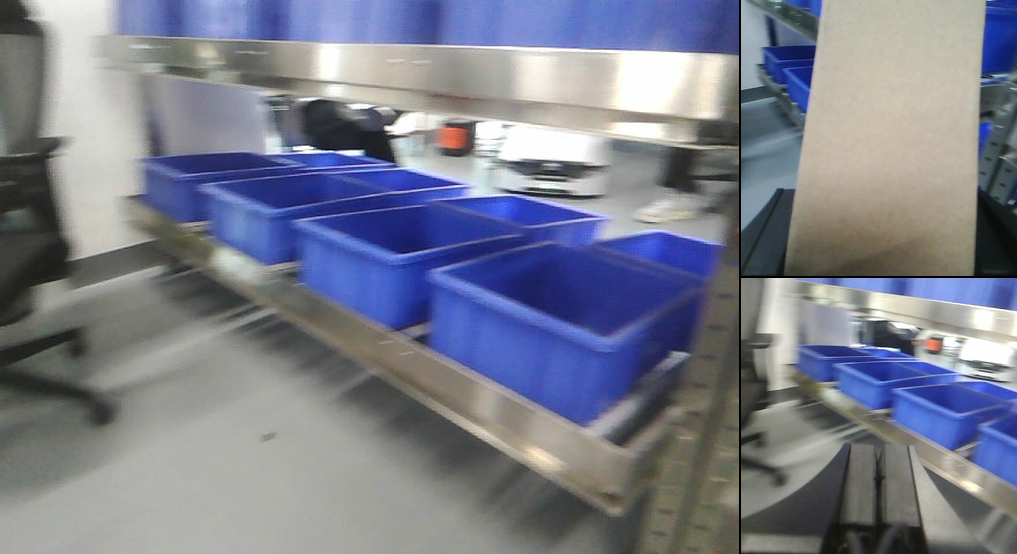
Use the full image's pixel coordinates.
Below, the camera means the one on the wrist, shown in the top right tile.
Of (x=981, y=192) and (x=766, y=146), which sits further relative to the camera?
(x=766, y=146)

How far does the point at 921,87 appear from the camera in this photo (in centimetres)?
8.2

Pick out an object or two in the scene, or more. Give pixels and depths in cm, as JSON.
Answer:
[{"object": "cardboard box", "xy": [891, 133], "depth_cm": 8.0}]

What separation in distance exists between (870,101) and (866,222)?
0.033 m

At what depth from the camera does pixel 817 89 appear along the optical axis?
0.267 ft

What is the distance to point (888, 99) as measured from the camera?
3.24 inches

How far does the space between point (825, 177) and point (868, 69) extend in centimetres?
3.3

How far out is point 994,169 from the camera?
71.2 centimetres

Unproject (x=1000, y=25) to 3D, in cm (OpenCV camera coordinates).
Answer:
(32.6, -30.2, 76.7)

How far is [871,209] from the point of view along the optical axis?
7.7 centimetres

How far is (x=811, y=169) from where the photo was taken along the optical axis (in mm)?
78

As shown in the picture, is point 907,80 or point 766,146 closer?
point 907,80

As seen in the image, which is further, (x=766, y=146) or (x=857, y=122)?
(x=766, y=146)

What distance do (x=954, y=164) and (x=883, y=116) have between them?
0.078ft

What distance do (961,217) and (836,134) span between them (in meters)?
0.040

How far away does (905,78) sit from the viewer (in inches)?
3.20

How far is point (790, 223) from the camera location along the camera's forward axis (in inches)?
3.02

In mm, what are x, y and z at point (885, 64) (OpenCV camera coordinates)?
(2, -21, 82)
